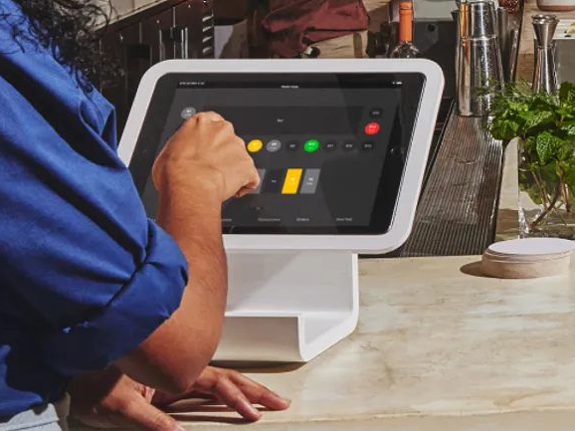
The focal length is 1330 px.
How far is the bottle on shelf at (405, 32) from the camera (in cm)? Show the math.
Edge pixels: (411, 1), (400, 58)
Physical size ≈ 12.3 cm
Apparent size = √((411 − 400)² + (58 − 1)²) = 58 px
Depth = focal length × physical size ÷ apparent size = 1330 × 12.3 ÷ 58 = 282.1 cm
